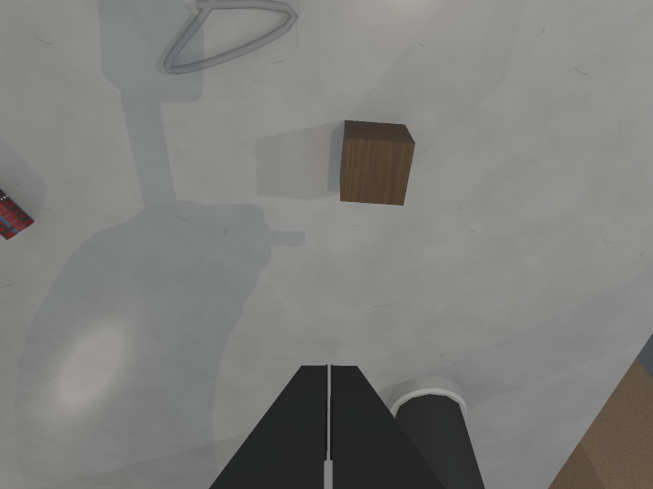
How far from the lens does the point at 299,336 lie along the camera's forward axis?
0.43 meters

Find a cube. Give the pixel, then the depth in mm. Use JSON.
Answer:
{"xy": [375, 162], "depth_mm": 272}

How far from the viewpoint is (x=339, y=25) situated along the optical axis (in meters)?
0.27

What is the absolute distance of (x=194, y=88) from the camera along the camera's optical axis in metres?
0.29

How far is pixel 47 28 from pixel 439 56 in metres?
0.28

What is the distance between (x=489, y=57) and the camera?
27.8 cm

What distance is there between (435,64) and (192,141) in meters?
0.19

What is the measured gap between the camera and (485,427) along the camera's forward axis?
50.7 cm

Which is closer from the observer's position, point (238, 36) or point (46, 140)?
point (238, 36)

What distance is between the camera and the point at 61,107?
303 millimetres

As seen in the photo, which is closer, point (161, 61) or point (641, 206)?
point (161, 61)

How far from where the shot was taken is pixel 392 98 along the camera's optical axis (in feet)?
0.96

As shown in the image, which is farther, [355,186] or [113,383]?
[113,383]

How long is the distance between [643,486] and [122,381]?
1103mm

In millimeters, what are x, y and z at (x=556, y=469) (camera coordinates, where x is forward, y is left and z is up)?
(554, -324, -317)

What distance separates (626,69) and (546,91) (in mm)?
54

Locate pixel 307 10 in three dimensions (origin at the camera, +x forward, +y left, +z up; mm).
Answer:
(265, 13, 158)

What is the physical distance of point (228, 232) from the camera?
359 mm
